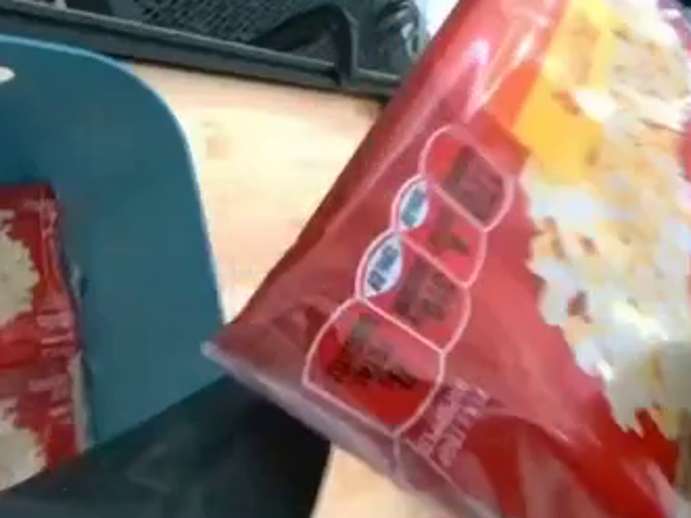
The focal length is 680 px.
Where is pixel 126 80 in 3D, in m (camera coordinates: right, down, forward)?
(-0.102, -0.086, 0.345)

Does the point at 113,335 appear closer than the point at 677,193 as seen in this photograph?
No

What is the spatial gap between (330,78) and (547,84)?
526 mm

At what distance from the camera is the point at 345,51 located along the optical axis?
608 millimetres

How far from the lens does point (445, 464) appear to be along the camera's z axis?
83 mm

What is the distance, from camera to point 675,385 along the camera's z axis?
0.096 meters

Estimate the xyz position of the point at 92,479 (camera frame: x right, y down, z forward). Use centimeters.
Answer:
(-2.2, 1.9, 6.5)

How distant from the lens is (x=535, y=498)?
8.5 cm

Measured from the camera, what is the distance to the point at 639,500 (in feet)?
0.284

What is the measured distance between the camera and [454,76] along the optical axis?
3.87 inches

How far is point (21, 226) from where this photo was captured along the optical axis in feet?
1.279

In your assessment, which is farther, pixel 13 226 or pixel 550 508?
pixel 13 226

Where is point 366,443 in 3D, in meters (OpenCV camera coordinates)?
(0.003, 0.022, 0.082)

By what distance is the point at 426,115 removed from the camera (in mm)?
94

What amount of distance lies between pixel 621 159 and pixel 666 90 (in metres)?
0.026

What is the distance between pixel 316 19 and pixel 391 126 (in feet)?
1.867

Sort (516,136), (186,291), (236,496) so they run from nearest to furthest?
(236,496) → (516,136) → (186,291)

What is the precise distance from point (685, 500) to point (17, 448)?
1.156 ft

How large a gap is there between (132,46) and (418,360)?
1.442ft

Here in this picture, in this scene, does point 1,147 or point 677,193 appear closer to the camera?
point 677,193

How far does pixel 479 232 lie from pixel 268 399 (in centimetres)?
3.5

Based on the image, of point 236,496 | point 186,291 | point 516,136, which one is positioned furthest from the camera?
point 186,291

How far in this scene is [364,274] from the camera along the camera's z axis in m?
0.084
